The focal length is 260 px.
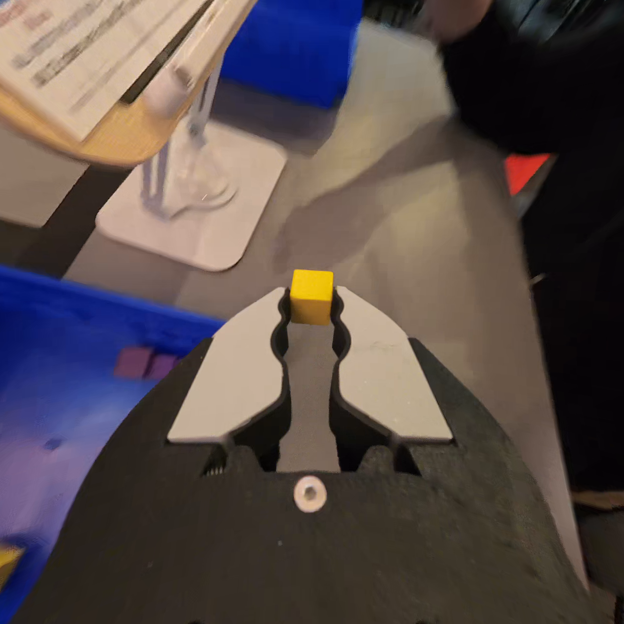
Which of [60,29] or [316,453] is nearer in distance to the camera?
[60,29]

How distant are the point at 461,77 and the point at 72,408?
0.674 m

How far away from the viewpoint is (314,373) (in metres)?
0.282

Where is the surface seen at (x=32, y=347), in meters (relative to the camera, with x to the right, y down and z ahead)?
(-0.256, 0.033, 0.240)

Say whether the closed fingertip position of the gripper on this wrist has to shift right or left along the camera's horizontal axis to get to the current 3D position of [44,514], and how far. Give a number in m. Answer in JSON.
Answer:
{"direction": "left", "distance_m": 0.205}

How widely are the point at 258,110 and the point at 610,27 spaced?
470mm

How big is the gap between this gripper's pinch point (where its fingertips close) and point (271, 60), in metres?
0.454

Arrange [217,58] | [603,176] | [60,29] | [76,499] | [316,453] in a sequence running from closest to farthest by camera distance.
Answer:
[76,499] → [60,29] → [217,58] → [316,453] → [603,176]

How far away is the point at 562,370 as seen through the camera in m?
0.354

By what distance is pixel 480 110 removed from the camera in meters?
0.461

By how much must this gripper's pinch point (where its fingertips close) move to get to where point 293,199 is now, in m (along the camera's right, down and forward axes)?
(-0.026, -0.148, 0.224)

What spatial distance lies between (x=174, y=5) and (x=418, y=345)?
264 mm

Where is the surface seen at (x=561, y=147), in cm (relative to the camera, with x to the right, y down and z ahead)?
(38.7, -25.4, 40.5)

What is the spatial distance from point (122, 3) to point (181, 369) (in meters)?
0.213

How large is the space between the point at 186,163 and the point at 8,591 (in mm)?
422

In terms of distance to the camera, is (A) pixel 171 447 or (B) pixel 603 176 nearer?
(A) pixel 171 447

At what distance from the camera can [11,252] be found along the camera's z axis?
27.1 cm

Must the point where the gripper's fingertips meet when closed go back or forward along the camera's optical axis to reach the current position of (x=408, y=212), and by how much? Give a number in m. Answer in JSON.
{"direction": "forward", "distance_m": 0.255}

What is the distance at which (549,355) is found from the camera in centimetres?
36.7

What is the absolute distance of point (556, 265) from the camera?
1.200 ft

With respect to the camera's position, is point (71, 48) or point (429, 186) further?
point (429, 186)

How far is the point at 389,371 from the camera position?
3.13 inches

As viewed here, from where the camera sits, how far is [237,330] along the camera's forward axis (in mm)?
96

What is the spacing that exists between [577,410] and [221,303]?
47.9 centimetres

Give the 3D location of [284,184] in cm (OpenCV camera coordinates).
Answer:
(-3.9, -18.2, 37.3)

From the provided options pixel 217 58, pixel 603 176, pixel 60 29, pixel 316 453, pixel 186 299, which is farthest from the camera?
pixel 603 176

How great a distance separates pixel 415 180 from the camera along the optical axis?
42.6cm
